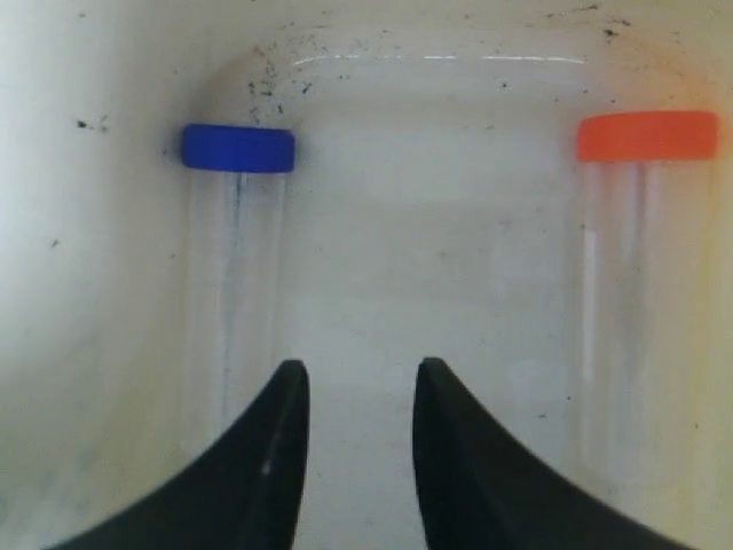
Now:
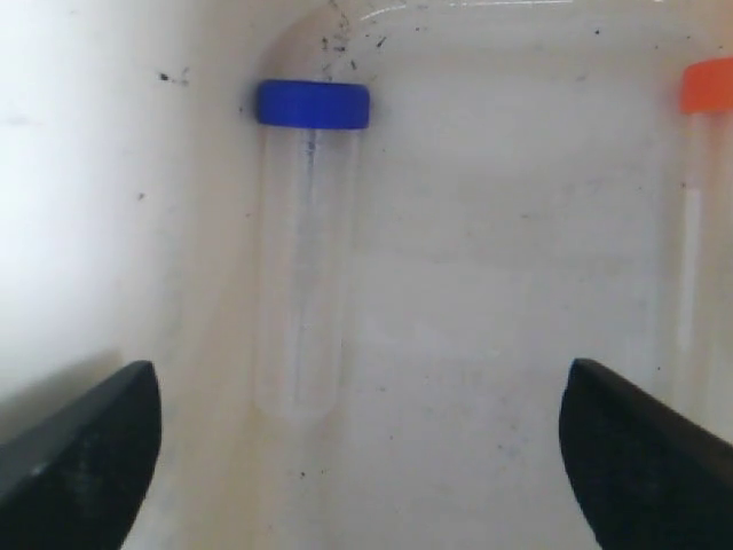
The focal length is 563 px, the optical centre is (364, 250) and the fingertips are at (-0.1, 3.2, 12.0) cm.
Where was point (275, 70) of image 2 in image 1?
[202, 113]
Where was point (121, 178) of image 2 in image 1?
[30, 225]
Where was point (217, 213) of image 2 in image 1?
[138, 256]
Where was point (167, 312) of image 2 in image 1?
[81, 359]
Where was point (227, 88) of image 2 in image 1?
[149, 133]
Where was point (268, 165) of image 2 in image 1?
[193, 207]
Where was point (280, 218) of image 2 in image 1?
[205, 259]
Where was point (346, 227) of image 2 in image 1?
[273, 267]
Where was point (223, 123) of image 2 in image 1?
[147, 167]
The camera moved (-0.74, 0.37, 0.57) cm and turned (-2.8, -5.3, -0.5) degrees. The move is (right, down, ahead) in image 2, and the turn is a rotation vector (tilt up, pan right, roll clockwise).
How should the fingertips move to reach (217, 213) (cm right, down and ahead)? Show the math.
Match in image 1: (138, 256)
Lens distortion: small, but the shift is too small to rely on once the turn is undone
Depth ≈ 16.6 cm
Right of the camera = (x - centre x) × depth / focal length = (217 - 364) × 16.6 / 563 = -4.3 cm
Down from the camera = (y - centre y) × depth / focal length = (213 - 250) × 16.6 / 563 = -1.1 cm
From the fingertips = (right, down, depth) - fingertips = (-4.3, -1.1, 16.6) - (-0.1, 3.2, 12.0) = (-4.2, -4.3, 4.6) cm
Between the fingers? no
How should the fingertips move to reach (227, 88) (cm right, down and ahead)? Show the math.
Match in image 1: (149, 133)
Lens distortion: small
Without the rotation = (149, 133) rotated by (2.8, 5.3, 0.5) degrees = (206, 106)
Shift in x = 206 - 227 = -21 px
Pixels from centre = 206 - 364 = -158 px
Depth = (focal length × move right - pixels from centre × move ahead) / shift = (563 × (-0.74) - (-158) × 0.57) / (-21) = (-416.62 - (-90.06)) / (-21) = -326.56 / (-21) = 15.6 cm
Right of the camera = (x - centre x) × depth / focal length = (227 - 364) × 15.6 / 563 = -3.8 cm
Down from the camera = (y - centre y) × depth / focal length = (88 - 250) × 15.6 / 563 = -4.5 cm
From the fingertips = (right, down, depth) - fingertips = (-3.8, -4.5, 15.6) - (-0.1, 3.2, 12.0) = (-3.7, -7.7, 3.6) cm
Between the fingers? no
